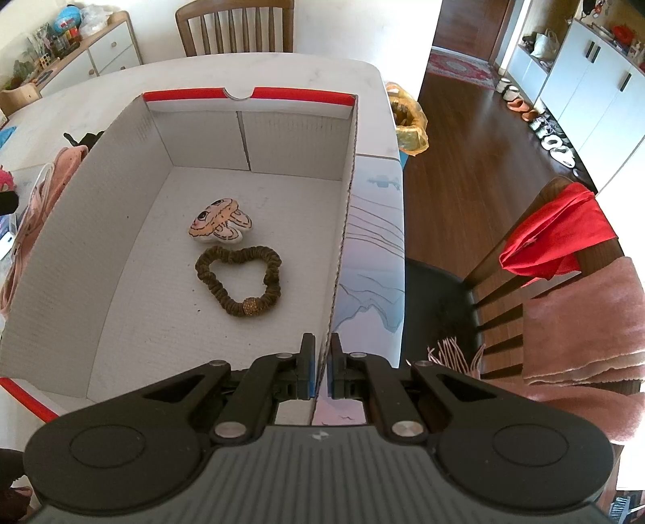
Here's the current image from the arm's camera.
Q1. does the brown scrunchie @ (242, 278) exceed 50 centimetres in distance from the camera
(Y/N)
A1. N

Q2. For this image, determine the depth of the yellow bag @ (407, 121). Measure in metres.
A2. Somewhere near 1.134 metres.

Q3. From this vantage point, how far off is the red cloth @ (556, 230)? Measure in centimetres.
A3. It's about 33.9 centimetres away.

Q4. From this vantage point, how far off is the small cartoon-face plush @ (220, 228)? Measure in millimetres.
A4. About 244 millimetres.

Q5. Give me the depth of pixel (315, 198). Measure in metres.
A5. 0.297 metres from the camera.

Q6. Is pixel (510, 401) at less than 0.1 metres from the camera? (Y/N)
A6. Y

